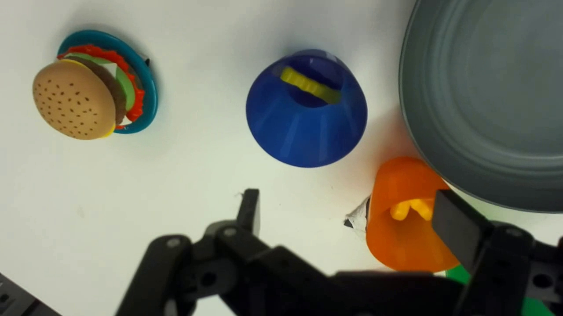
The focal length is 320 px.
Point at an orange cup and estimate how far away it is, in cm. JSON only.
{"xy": [405, 245], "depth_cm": 26.8}
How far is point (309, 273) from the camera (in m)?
0.088
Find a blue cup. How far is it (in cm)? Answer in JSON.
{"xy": [305, 101], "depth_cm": 27.6}
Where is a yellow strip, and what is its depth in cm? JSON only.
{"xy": [329, 95], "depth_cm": 25.6}
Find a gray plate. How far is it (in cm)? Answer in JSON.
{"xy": [481, 73], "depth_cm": 24.7}
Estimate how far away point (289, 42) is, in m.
0.263
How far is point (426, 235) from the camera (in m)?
0.268
